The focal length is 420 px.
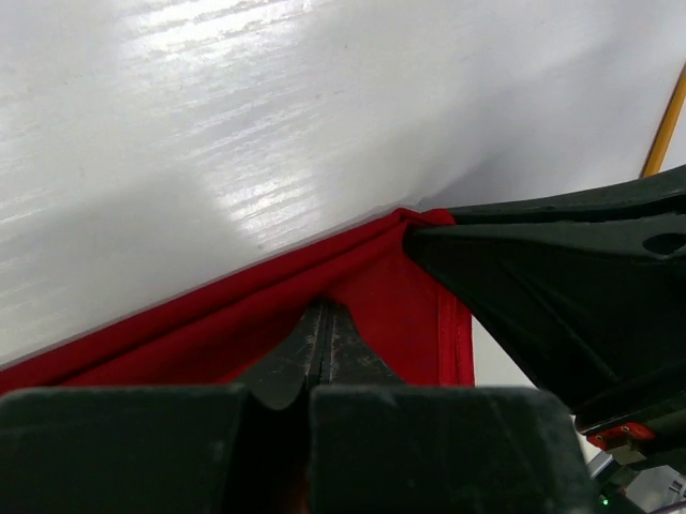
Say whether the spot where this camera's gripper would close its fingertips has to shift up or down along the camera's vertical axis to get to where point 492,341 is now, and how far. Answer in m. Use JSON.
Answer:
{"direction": "down", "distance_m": 0.026}

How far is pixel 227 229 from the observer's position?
123mm

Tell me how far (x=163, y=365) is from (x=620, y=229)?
132mm

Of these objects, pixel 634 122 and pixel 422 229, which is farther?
pixel 634 122

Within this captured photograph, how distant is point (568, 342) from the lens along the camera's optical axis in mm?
125

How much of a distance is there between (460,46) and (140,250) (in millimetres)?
120

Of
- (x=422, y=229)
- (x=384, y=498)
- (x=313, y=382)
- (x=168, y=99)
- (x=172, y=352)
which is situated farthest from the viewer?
(x=422, y=229)

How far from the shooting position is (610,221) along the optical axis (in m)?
0.120

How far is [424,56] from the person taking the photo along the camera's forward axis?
135 millimetres

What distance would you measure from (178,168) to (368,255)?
0.067 m

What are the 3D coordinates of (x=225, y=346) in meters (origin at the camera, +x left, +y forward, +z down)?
(0.038, 0.132, 0.026)

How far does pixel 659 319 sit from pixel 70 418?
12.4cm

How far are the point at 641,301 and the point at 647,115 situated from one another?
0.549 feet

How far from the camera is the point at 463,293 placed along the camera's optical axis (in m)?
0.146

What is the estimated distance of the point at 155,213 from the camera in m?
0.110

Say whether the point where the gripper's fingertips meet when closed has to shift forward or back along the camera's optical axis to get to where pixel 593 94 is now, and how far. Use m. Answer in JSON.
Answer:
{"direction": "forward", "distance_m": 0.040}

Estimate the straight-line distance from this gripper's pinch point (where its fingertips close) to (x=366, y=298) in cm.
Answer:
1.6

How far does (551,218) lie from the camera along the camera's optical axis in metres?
0.128

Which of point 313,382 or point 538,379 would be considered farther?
point 538,379

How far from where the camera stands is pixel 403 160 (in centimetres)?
14.7

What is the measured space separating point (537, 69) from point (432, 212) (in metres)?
0.075

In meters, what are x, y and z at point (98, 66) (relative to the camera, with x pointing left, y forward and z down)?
(0.055, 0.092, -0.043)

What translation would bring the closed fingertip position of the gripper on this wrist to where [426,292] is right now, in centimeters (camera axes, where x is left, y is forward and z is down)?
(-3.9, 2.4, -0.4)

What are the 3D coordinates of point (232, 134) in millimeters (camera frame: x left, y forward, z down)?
(31, 113, -35)

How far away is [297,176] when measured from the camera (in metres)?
0.128

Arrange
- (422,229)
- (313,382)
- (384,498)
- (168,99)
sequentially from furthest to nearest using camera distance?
(422,229), (168,99), (313,382), (384,498)
